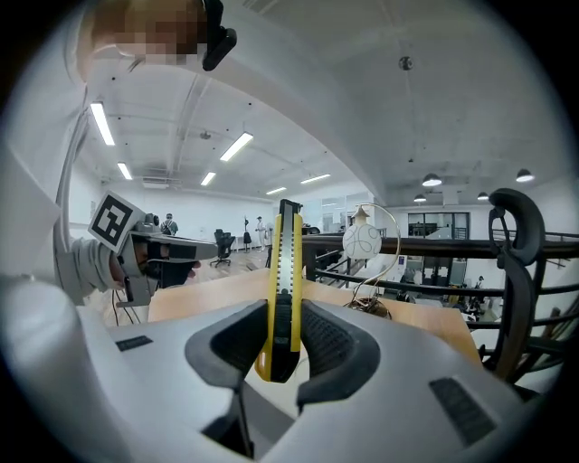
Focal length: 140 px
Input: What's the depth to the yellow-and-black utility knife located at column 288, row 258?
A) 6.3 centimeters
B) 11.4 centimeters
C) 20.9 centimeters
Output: B
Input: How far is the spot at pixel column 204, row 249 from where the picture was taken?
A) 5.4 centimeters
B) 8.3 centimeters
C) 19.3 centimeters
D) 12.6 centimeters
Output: C
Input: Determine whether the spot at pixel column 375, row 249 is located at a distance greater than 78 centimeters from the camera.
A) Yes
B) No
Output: B
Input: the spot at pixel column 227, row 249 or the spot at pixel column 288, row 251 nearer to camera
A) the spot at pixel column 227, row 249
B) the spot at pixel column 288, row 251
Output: B
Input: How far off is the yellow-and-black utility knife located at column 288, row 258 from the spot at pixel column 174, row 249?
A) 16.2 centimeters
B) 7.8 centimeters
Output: A
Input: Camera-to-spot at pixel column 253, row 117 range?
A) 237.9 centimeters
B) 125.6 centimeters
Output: A
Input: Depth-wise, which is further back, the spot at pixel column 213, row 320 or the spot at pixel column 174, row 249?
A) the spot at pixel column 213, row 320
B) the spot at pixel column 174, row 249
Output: B
